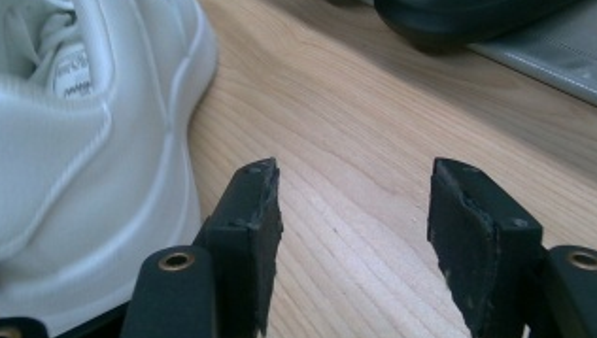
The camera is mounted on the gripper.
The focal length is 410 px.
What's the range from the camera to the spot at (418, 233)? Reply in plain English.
18.2 cm from the camera.
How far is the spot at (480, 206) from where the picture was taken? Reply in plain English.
About 7.7 cm.
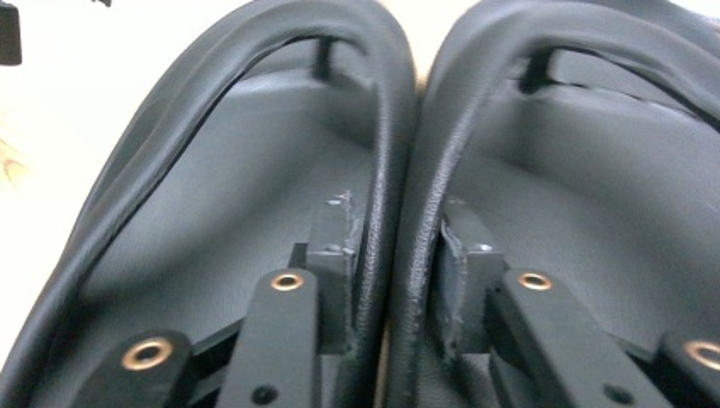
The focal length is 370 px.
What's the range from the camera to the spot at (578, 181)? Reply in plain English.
13.5 cm from the camera.
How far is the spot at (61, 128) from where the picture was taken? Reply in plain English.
About 21.3 cm.
